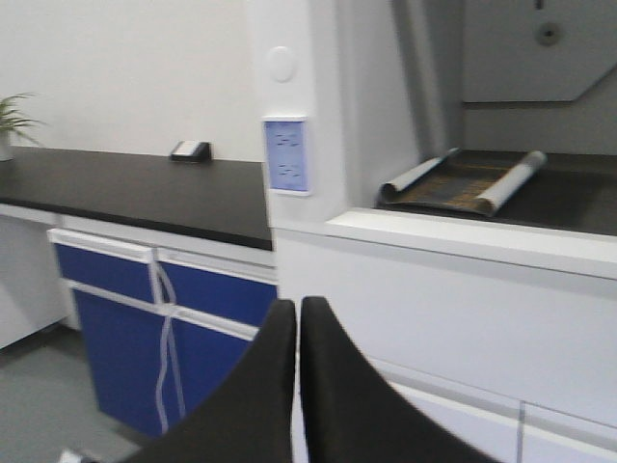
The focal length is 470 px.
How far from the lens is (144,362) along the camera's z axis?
3.981 ft

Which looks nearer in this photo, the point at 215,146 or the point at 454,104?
the point at 454,104

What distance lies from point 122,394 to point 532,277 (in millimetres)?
1141

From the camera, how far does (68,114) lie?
1955 mm

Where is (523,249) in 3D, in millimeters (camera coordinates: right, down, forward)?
(272, 46, 569)

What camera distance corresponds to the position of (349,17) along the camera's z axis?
67.8 centimetres

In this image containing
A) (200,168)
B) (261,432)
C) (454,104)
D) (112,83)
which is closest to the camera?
(261,432)

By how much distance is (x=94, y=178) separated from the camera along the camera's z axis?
1.442 meters

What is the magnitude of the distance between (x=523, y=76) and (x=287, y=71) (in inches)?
28.28

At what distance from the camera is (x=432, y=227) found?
2.113 feet

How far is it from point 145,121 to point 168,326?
903 millimetres

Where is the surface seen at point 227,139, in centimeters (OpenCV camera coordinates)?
(-22.0, -23.6, 157.3)

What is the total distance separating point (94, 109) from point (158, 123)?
1.096ft

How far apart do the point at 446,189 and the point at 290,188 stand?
30.1cm

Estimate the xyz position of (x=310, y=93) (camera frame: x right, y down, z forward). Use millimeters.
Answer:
(24, -162, 657)

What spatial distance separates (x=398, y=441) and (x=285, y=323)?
42mm

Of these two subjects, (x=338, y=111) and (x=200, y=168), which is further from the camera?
(x=200, y=168)

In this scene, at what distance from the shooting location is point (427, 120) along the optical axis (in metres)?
1.005

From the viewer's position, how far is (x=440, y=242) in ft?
2.009

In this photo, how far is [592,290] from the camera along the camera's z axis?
539mm

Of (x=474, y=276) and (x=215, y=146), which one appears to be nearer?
(x=474, y=276)

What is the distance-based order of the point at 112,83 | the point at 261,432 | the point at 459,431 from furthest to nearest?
the point at 112,83
the point at 459,431
the point at 261,432

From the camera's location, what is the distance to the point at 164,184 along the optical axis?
1.322m
